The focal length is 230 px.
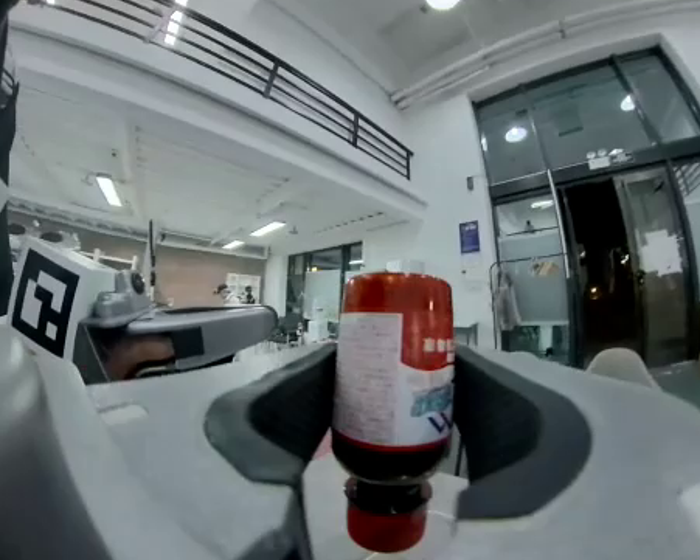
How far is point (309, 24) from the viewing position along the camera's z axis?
2314 millimetres

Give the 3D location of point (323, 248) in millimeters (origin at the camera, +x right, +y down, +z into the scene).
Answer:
(-653, -744, 5721)

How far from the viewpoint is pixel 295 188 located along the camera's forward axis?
2833mm

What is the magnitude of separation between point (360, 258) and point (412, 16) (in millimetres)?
4839

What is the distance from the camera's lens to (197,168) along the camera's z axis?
2576mm

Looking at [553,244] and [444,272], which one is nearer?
[553,244]

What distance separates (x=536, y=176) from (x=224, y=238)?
6.323 meters

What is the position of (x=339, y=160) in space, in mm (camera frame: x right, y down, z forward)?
(-154, -1319, 2397)

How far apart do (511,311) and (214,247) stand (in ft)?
22.436

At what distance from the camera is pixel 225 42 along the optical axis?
175.5 centimetres

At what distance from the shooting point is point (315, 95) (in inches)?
97.74

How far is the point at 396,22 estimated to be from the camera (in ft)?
8.331

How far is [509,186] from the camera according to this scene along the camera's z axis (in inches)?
108.23

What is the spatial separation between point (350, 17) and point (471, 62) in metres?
2.290

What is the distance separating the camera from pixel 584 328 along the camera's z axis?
2.170 m

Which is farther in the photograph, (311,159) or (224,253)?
(224,253)

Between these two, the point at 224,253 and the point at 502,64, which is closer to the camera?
the point at 502,64

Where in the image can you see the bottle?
(393, 368)
